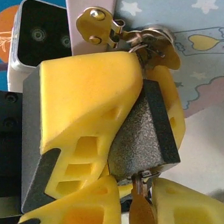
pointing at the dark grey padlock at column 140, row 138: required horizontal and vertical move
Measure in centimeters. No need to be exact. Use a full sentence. Aiming the tool tip at the dark grey padlock at column 140, row 138 without moving forward requires 0 centimetres right and 3 centimetres up.
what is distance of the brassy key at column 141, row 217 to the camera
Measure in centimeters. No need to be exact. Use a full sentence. Along the camera's viewing axis, the brassy key at column 141, row 217 is 8 centimetres out.
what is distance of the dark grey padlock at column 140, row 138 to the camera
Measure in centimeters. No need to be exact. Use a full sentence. The depth of the dark grey padlock at column 140, row 138 is 8 centimetres.
